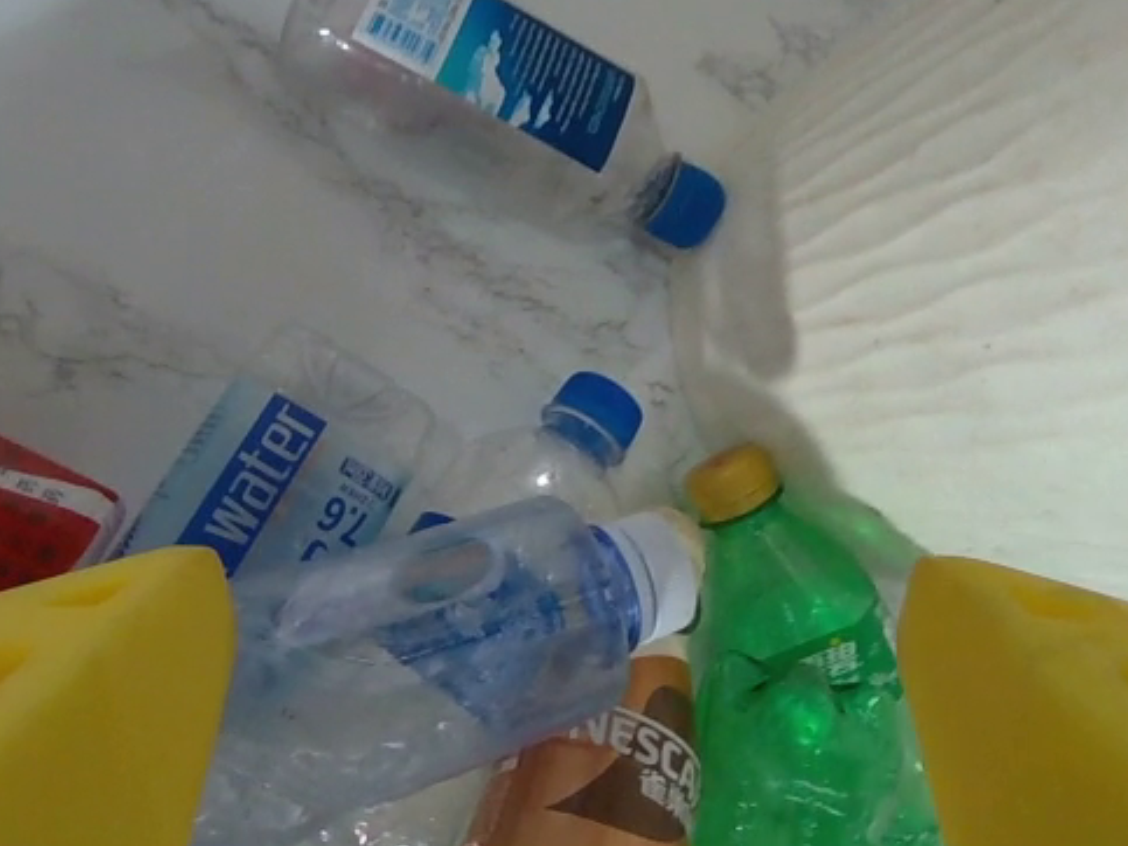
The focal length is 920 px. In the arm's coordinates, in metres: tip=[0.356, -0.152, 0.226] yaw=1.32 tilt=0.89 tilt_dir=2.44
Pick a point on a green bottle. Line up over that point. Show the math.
Green bottle: pixel (806, 697)
Spot straight below the gripper: (310, 576)
Gap right in the picture ≈ 0.144 m
Gap up in the picture ≈ -0.033 m
Picture right, in the arm's axes = (cos(yaw), sin(yaw)) = (cos(1.32), sin(1.32)) = (0.248, 0.969)
Picture up, in the arm's axes = (-sin(yaw), cos(yaw)) = (-0.969, 0.248)
Move = gap right · picture right + gap up · picture up = 0.144 · (0.248, 0.969) + (-0.033) · (-0.969, 0.248) = (0.068, 0.131) m
New position = tip + move = (0.356, -0.152) + (0.068, 0.131) = (0.424, -0.021) m
Distance to move = √(0.068² + 0.131²) = 0.148 m
Lined up before the move (within 0.02 m)? 0.148 ≥ 0.02, so no
